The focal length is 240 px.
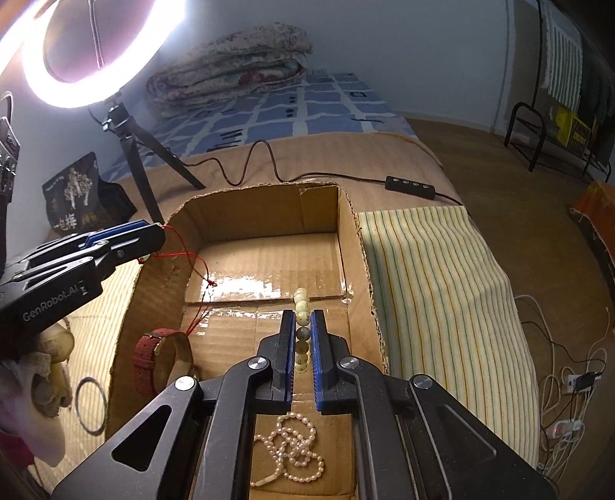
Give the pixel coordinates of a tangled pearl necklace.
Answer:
(294, 450)

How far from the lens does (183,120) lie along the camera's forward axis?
0.734m

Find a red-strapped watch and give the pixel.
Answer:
[152, 360]

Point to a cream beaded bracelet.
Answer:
(302,331)

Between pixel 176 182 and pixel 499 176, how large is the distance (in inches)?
52.52

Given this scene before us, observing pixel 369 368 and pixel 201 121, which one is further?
pixel 201 121

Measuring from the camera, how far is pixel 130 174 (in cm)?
49.0

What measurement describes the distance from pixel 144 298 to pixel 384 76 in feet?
5.230

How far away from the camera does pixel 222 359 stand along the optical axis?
174 millimetres

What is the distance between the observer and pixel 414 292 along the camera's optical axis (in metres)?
0.192

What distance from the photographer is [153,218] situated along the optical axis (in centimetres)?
27.9

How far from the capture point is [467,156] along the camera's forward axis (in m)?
0.956

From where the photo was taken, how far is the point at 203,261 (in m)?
0.238

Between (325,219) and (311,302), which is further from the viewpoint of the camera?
(325,219)

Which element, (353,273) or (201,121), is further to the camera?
(201,121)

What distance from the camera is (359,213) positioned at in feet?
0.858

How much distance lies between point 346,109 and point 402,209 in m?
0.457

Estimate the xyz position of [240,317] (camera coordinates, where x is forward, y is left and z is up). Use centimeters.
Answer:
(19.6, 5.5, -5.4)

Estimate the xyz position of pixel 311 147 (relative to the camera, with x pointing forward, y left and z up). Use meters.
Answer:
(0.390, -0.016, 0.193)

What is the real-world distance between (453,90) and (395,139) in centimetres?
138.1
